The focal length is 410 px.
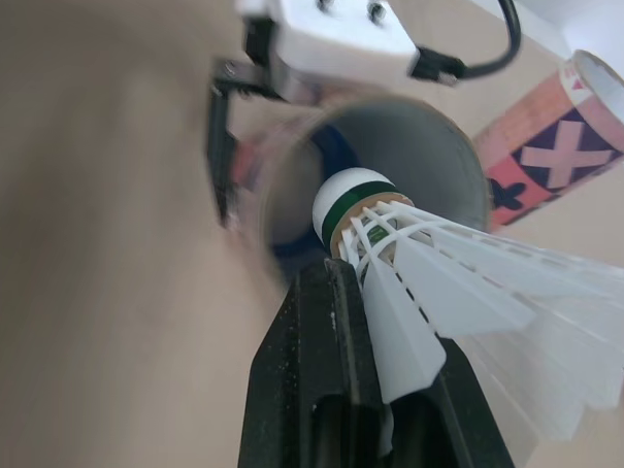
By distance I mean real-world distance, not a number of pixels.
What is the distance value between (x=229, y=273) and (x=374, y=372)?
168 millimetres

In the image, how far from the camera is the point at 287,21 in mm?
121

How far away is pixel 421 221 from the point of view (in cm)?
9.2

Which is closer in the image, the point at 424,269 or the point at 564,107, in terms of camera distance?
the point at 424,269

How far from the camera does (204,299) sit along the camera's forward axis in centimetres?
20.7

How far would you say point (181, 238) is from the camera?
214 millimetres

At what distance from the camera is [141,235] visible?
0.670ft

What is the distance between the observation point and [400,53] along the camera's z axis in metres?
0.129

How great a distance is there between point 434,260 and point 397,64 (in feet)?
0.267

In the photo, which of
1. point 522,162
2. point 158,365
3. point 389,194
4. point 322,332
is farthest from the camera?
point 522,162

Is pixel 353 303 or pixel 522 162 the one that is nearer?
pixel 353 303

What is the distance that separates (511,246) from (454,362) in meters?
0.028

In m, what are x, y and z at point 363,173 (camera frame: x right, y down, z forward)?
(0.016, -0.019, 0.127)

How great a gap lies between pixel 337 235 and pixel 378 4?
88mm

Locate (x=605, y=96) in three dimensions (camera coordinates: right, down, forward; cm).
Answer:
(16.3, -7.7, 22.2)

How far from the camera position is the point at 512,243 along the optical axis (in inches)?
3.07

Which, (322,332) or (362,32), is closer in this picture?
(322,332)

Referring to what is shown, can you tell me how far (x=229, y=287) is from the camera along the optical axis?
0.216m

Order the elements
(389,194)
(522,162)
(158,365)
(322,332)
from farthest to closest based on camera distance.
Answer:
(522,162) → (158,365) → (389,194) → (322,332)

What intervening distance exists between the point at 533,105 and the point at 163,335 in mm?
256

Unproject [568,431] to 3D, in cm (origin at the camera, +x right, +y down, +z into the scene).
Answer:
(4.9, 3.8, 7.6)

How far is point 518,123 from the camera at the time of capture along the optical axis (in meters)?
0.259
